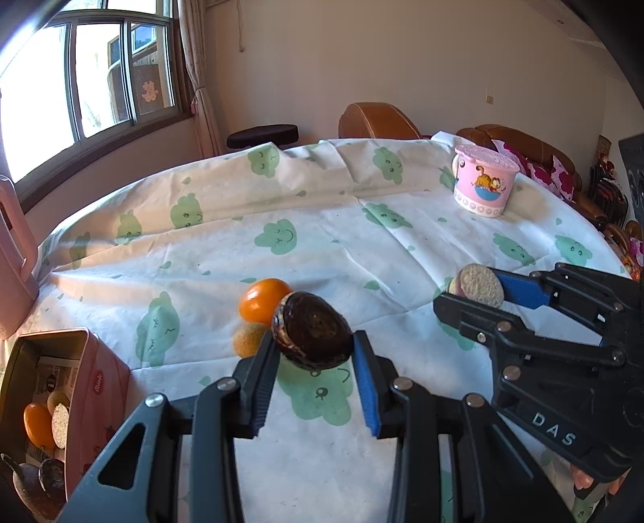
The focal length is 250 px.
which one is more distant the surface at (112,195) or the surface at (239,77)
the surface at (239,77)
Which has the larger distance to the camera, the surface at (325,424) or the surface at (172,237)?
the surface at (172,237)
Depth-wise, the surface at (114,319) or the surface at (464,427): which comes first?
the surface at (464,427)
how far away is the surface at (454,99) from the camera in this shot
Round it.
approximately 169 cm
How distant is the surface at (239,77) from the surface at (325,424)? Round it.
approximately 259 cm
